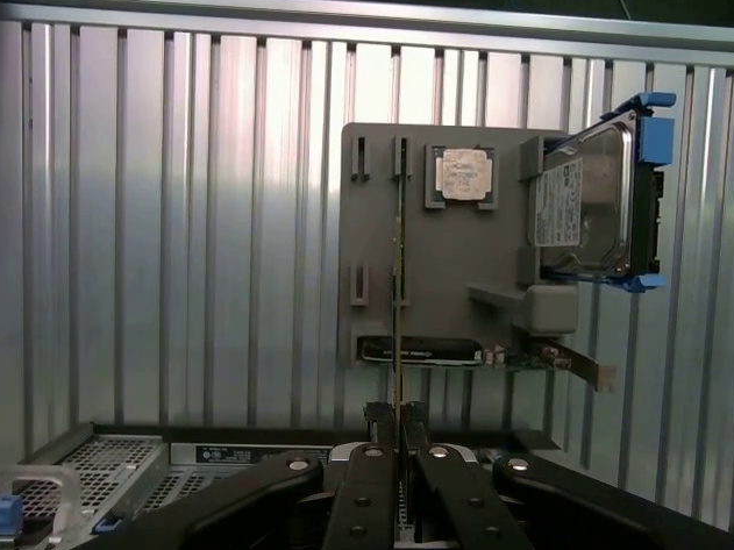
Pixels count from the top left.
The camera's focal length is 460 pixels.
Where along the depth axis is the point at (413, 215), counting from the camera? 0.408 m
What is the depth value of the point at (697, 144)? 0.437 m
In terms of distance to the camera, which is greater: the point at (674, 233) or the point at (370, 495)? the point at (674, 233)
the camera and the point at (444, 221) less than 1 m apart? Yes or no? yes
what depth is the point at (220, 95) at 0.406 m
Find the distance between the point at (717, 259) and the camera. 0.440 m
